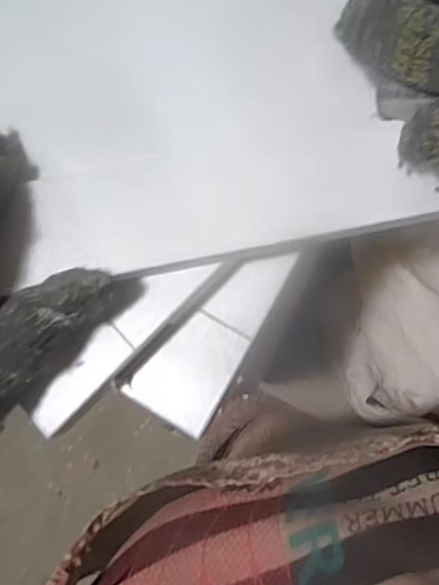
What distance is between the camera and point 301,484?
263 millimetres

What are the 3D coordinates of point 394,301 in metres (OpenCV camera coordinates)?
(0.123, 0.003, 0.361)

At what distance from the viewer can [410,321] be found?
356 mm

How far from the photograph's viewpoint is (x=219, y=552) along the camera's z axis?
24.5 cm

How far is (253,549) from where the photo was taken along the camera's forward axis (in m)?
0.240

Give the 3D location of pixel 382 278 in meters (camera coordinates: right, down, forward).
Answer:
(0.118, -0.012, 0.368)

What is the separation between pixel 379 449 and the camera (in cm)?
25.8

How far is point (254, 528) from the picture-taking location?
243mm

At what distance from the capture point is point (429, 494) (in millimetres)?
222

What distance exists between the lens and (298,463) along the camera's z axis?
0.900ft

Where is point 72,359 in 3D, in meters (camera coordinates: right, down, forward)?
(-0.049, 0.020, 0.211)

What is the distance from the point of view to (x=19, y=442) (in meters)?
1.457
